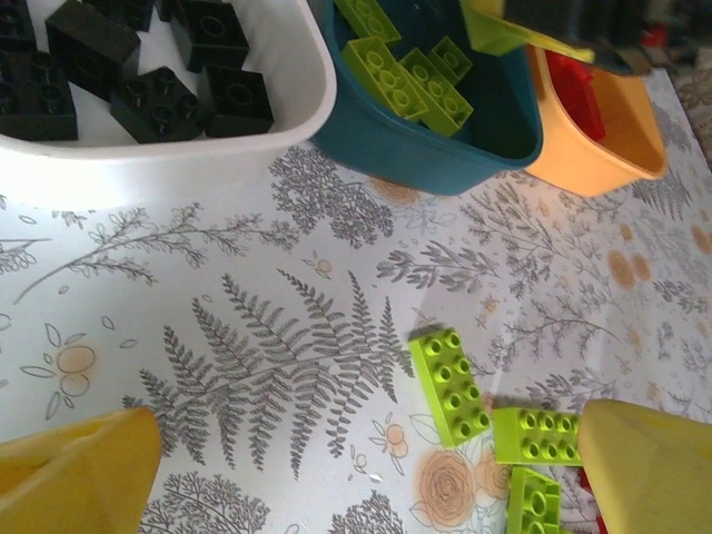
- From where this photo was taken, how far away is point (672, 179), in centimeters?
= 55.5
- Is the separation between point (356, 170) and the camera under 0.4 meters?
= yes
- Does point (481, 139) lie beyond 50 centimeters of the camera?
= no
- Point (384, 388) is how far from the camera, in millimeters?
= 239
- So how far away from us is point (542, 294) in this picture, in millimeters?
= 339
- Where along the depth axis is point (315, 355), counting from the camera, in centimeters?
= 22.6
